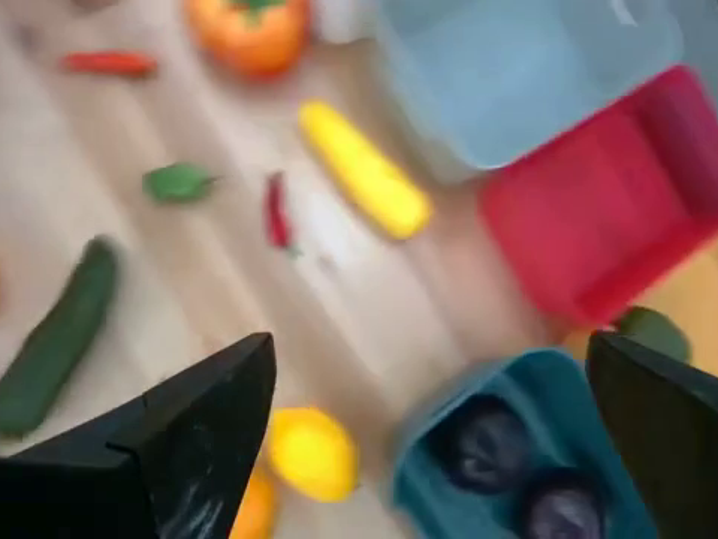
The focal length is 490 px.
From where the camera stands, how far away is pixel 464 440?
30.9 cm

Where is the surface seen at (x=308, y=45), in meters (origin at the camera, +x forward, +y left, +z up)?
(0.372, 0.037, 0.170)

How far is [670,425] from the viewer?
0.252 ft

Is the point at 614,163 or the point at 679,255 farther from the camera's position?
the point at 614,163

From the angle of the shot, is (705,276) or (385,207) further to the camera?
(705,276)

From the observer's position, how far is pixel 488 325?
0.373m

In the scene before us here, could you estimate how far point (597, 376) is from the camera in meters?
0.100

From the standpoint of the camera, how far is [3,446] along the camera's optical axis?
31.5 cm

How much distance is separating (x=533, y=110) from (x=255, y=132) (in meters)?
0.224

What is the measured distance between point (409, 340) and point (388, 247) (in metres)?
0.071

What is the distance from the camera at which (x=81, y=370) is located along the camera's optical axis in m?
0.326

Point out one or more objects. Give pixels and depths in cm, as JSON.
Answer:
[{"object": "teal basket", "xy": [573, 415], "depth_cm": 32.9}]

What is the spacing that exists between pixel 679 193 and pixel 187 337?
1.357ft

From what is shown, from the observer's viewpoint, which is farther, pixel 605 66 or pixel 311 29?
pixel 605 66

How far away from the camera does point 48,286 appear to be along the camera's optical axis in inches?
12.91

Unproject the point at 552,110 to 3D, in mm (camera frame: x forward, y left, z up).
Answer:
(395, -161, 133)

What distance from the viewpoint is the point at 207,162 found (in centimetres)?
35.2

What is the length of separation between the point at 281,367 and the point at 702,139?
0.363 m
